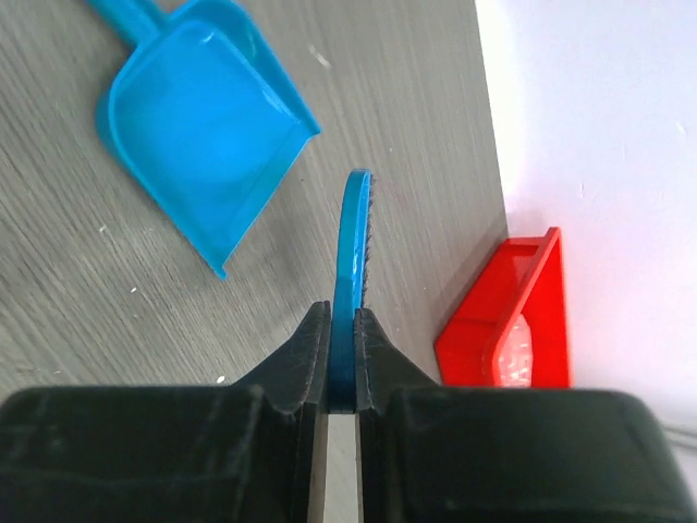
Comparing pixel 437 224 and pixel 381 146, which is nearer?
pixel 381 146

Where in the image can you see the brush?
(356, 233)

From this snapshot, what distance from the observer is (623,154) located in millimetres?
547

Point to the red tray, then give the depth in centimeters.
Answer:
[512,316], 45.3 centimeters

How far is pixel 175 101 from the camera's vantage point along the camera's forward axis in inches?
9.03

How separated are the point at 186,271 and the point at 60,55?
0.387 feet

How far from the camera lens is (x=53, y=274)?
19.1 centimetres

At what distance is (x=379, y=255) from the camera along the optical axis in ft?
1.289

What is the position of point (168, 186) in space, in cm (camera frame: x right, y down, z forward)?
(-9.8, -4.0, 22.8)

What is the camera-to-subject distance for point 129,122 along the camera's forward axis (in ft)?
0.688

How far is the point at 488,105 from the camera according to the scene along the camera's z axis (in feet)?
1.891

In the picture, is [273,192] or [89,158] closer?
[89,158]

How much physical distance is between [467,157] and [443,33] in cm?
14.5

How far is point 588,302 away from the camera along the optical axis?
2.254 ft

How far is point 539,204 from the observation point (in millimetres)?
646

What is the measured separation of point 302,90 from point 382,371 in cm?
26.5

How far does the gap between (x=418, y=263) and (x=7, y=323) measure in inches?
13.73

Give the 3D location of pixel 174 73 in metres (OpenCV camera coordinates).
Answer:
(-0.094, -0.101, 0.227)

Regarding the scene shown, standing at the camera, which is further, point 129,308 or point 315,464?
point 129,308
